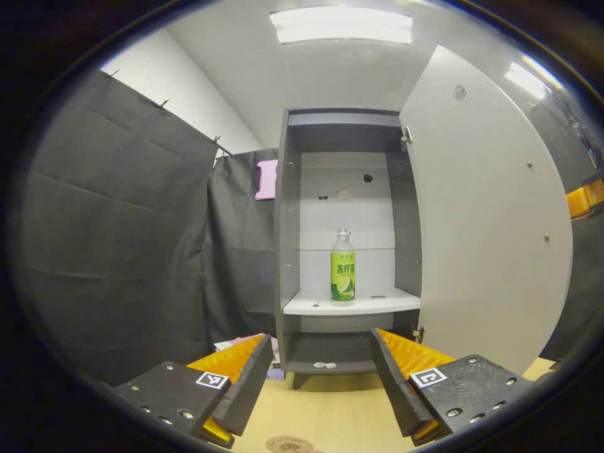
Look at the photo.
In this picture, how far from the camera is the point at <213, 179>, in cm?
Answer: Around 133.6 cm.
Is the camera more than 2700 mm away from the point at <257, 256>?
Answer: No.
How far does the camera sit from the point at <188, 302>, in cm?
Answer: It's about 94.4 cm away.
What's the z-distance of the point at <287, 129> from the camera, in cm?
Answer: Maybe 55.7 cm.
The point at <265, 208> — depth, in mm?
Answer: 1247 mm from the camera.
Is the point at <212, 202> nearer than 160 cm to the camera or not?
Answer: Yes.
